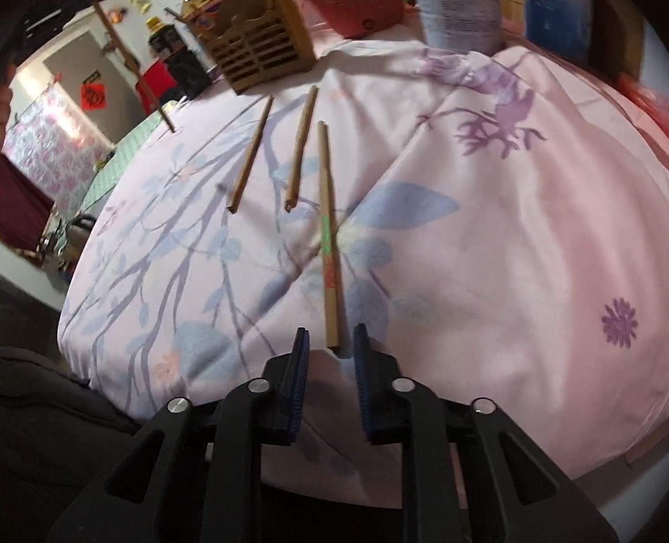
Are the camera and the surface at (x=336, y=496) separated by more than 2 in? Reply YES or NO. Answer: YES
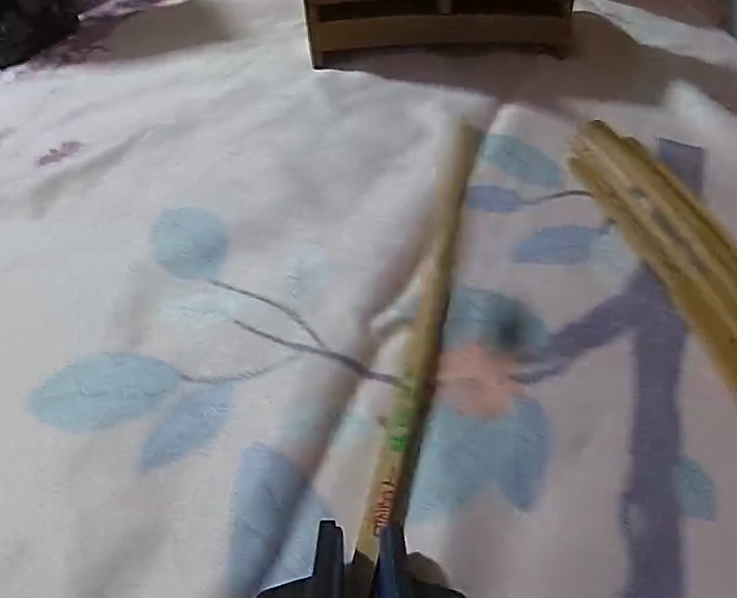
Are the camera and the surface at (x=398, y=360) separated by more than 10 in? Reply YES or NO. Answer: NO
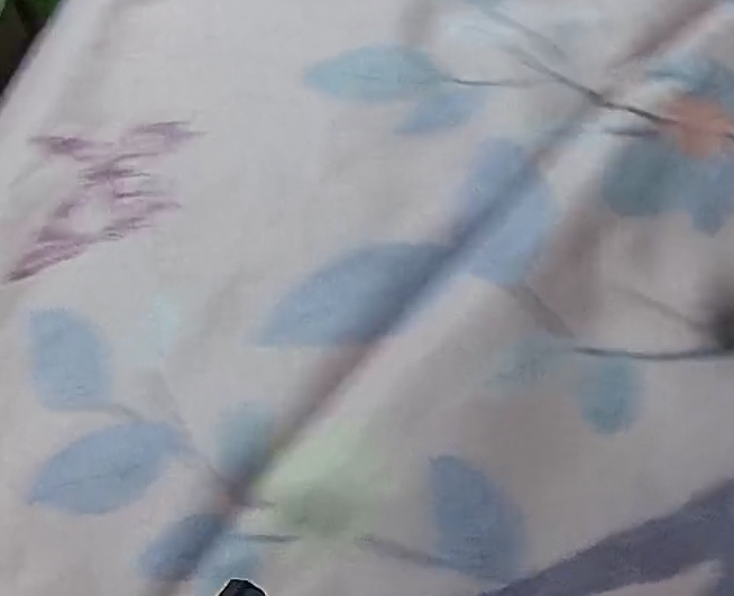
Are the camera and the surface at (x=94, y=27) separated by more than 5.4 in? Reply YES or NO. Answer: YES
